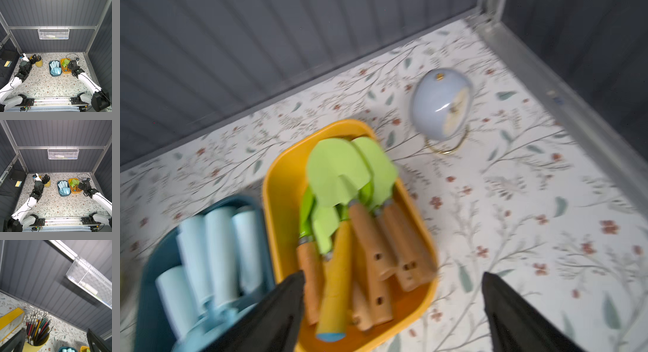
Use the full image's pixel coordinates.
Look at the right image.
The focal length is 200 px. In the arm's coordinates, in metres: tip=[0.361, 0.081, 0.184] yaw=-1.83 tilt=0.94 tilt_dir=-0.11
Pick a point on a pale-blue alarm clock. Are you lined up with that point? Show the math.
Pale-blue alarm clock: at (442, 105)
Going straight down, the gripper lands at: (415, 282)
Error right in the picture: about 0.038 m
Error up in the picture: about 0.176 m
Picture right, in the arm's axes = (cos(yaw), sin(yaw)) = (cos(-1.83), sin(-1.83)) = (-0.256, -0.967)
Picture up, in the arm's axes = (-sin(yaw), cos(yaw)) = (0.967, -0.256)
Move = error right * picture right + error up * picture up = 0.038 * (-0.256, -0.967) + 0.176 * (0.967, -0.256) = (0.160, -0.082) m
Target = tip + move = (0.361, 0.081) + (0.160, -0.082) = (0.521, -0.001) m
Length of the move = sqrt(0.160^2 + (-0.082)^2) = 0.180 m
Lined up (within 0.02 m)? 0.180 >= 0.02, so no
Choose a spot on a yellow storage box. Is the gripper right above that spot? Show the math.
Yellow storage box: at (273, 200)
Going straight down, the gripper lands at: (415, 282)
Error right in the picture: about -0.187 m
Error up in the picture: about 0.086 m
Picture right, in the arm's axes = (cos(yaw), sin(yaw)) = (cos(-1.83), sin(-1.83)) = (-0.256, -0.967)
Picture up, in the arm's axes = (-sin(yaw), cos(yaw)) = (0.967, -0.256)
Move = error right * picture right + error up * picture up = -0.187 * (-0.256, -0.967) + 0.086 * (0.967, -0.256) = (0.131, 0.159) m
Target = tip + move = (0.361, 0.081) + (0.131, 0.159) = (0.492, 0.240) m
Length of the move = sqrt(0.131^2 + 0.159^2) = 0.206 m
Lined up (within 0.02 m)? 0.206 >= 0.02, so no
